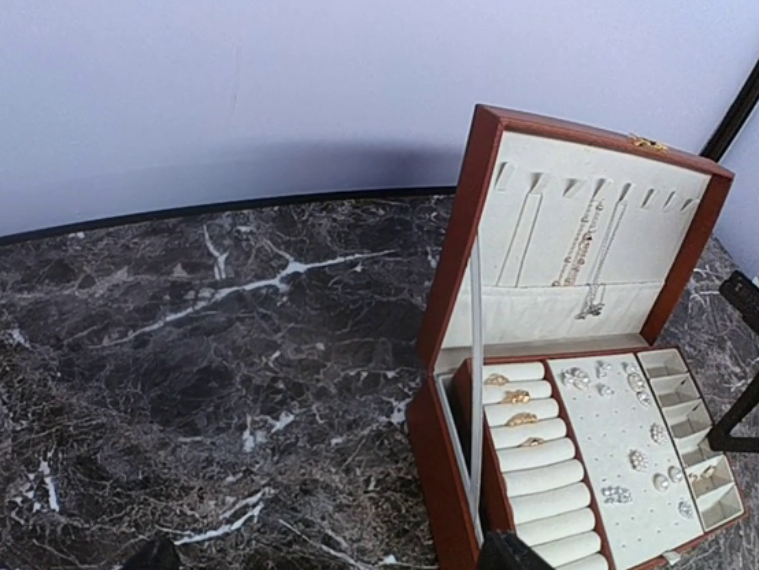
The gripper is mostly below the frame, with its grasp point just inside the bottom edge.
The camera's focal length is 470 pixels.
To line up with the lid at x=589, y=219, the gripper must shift right.
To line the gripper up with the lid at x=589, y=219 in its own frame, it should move 17 centimetres right and 3 centimetres up.
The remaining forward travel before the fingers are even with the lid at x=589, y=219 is 21 centimetres.
